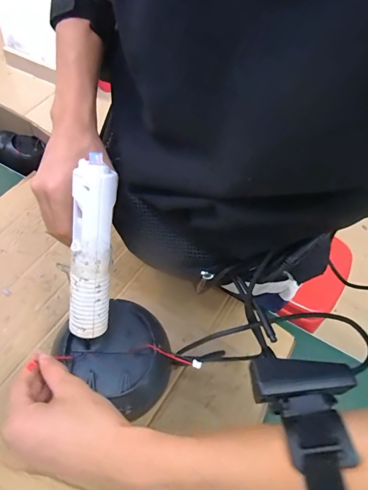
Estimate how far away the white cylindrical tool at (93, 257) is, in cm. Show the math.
Edges: (96, 152), (85, 339)
Real span parallel to the image plane ≈ 17.6 cm
Span in pixels = sqrt((96 - 85)^2 + (339 - 152)^2) = 187 px
Focal length ≈ 340 px
Distance from the camera = focal length * real span / span in pixels = 340 * 17.6 / 187 = 32.0 cm
